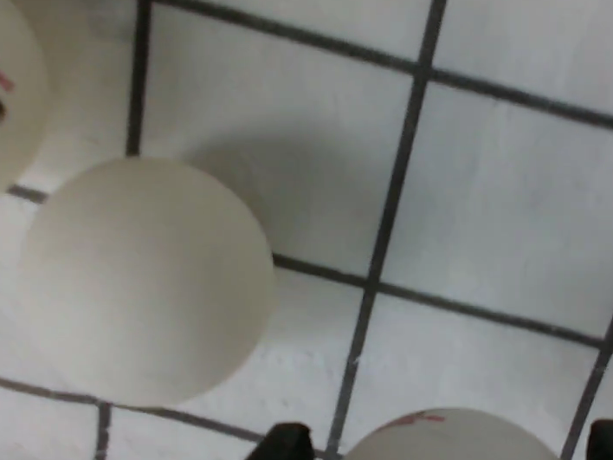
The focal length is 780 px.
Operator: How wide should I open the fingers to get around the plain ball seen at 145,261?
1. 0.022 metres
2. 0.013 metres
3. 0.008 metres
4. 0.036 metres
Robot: 4
